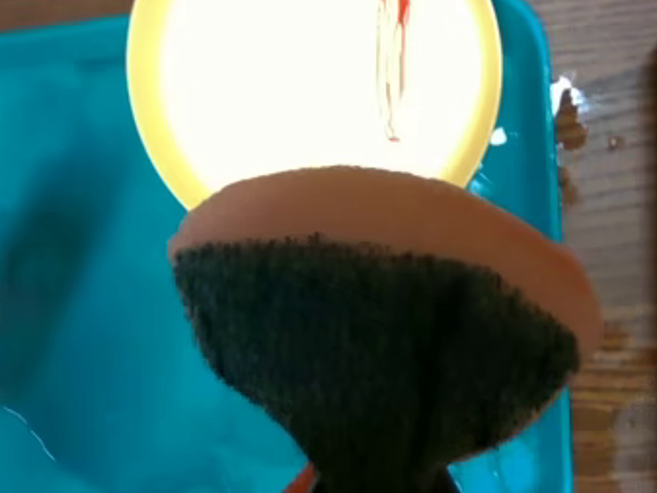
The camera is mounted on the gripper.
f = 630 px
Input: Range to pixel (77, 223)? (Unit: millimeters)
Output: 381 millimeters.
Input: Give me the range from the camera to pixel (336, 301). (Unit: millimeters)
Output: 69 millimeters.
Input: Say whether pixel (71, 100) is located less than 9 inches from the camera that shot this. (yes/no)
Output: No.
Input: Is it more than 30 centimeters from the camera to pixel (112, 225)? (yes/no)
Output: Yes.
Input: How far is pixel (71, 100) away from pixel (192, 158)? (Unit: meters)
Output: 0.089 meters.
